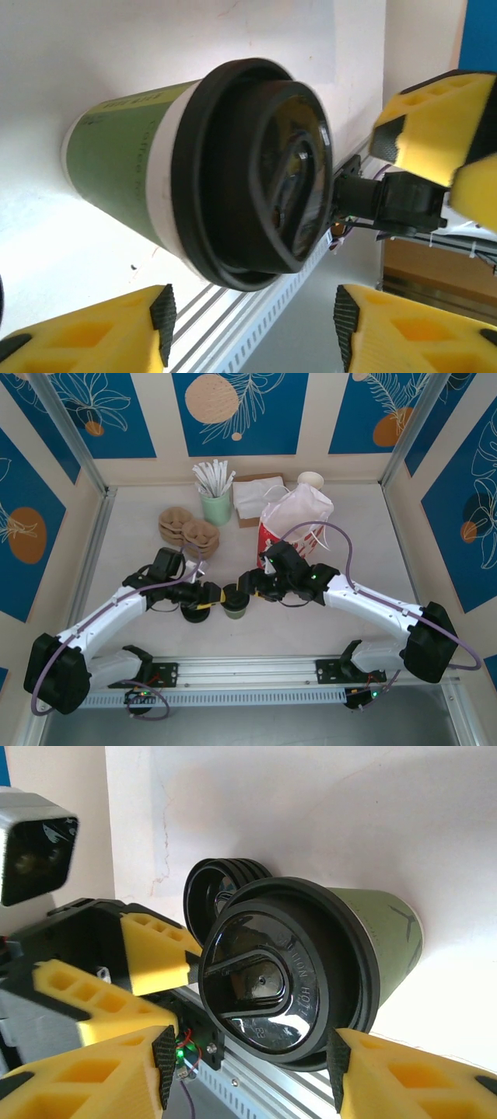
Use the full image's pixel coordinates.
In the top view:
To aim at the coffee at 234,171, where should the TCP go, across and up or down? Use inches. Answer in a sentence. You'd go 0.2 inches to the left and 1.5 inches up.
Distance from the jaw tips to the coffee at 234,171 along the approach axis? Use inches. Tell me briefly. 0.5 inches in the pointing direction.
